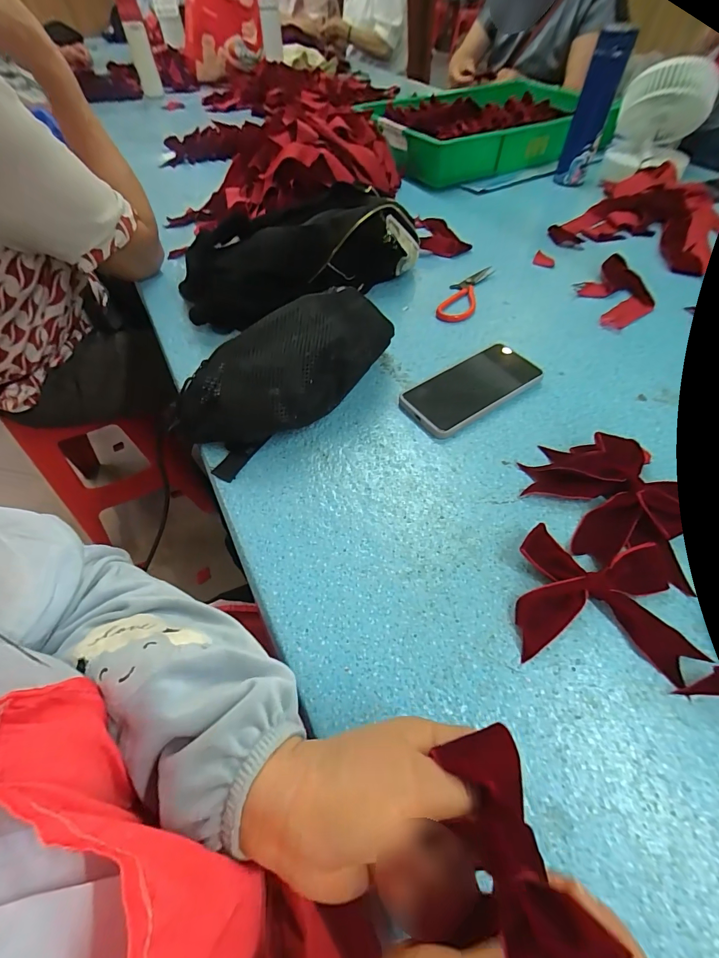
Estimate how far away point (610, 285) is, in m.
0.56
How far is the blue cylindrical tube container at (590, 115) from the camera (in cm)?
74.1
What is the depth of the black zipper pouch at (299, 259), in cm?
55.6
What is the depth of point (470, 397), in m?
0.45
